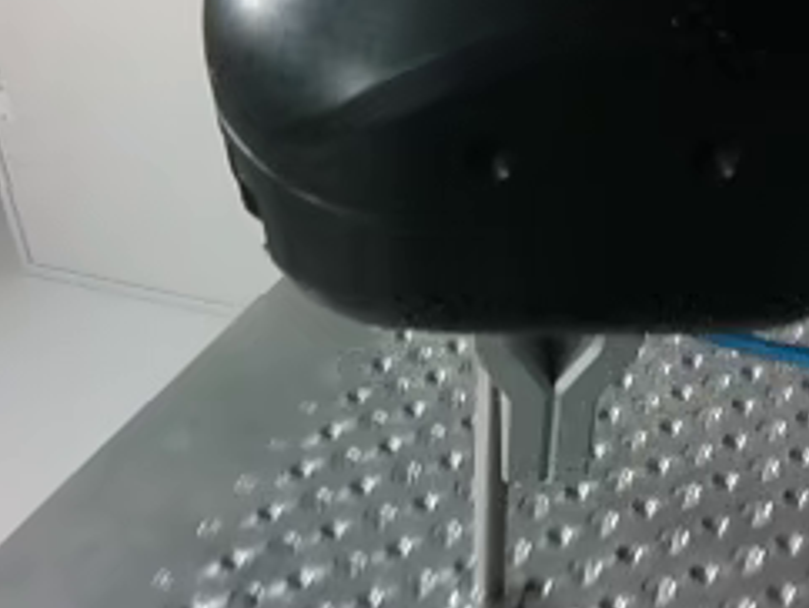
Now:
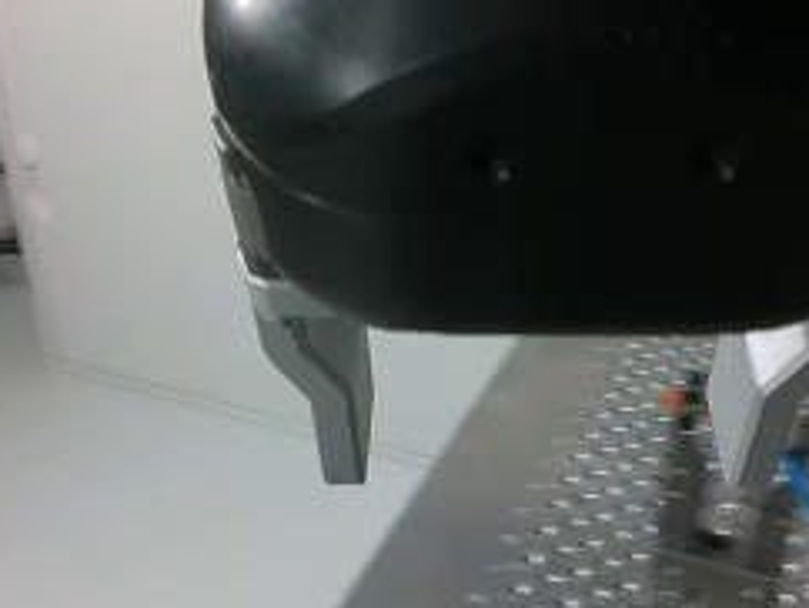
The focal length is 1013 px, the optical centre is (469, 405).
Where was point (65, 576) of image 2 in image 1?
[43, 477]
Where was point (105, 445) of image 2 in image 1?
[84, 348]
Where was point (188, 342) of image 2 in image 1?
[163, 238]
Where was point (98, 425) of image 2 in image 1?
[77, 329]
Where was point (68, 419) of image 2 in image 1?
[46, 324]
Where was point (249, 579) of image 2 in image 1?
hidden
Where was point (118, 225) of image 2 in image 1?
[79, 114]
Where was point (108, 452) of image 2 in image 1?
[87, 355]
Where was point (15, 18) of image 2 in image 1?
out of view
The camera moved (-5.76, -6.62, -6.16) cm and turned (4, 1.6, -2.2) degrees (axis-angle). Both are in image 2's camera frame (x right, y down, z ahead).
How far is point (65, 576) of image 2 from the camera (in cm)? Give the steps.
Match in image 1: (43, 477)
Lens distortion: small
Corrected for the turn = (43, 477) rotated by (-4, -1.6, 2.2) degrees = (2, 533)
Parallax in x = 2 - 65 = -63 px
Pixels from centre = 2 - 469 = -467 px
Depth = (focal length × move right - pixels from centre × move ahead) / parallax = (1013 × (-5.76) - (-467) × (-6.16)) / (-63) = (-5834.88 - 2876.72) / (-63) = -8711.6 / (-63) = 138.3 cm
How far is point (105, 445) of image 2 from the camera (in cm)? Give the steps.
Match in image 1: (84, 348)
Lens distortion: small
Corrected for the turn = (84, 348) rotated by (-4, -1.6, 2.2) degrees = (53, 403)
Parallax in x = 53 - 105 = -52 px
Pixels from centre = 53 - 469 = -416 px
Depth = (focal length × move right - pixels from centre × move ahead) / parallax = (1013 × (-5.76) - (-416) × (-6.16)) / (-52) = (-5834.88 - 2562.56) / (-52) = -8397.44 / (-52) = 161.5 cm
